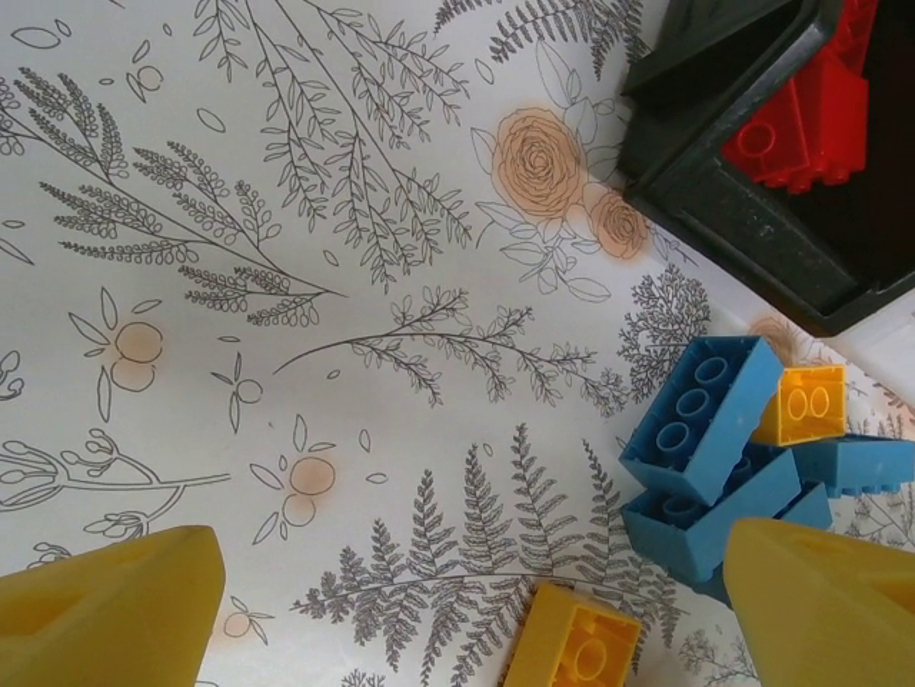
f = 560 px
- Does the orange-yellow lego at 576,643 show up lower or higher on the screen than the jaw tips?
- lower
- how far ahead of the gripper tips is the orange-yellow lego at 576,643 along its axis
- 4.9 centimetres
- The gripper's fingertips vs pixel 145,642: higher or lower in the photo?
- higher
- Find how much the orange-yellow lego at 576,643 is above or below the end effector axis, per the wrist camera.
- 9.3 centimetres down
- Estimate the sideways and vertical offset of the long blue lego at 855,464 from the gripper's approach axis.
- 16.4 centimetres right, 7.6 centimetres down
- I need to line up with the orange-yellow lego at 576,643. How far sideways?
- 3.5 centimetres right
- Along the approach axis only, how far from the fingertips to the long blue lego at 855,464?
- 11.9 centimetres
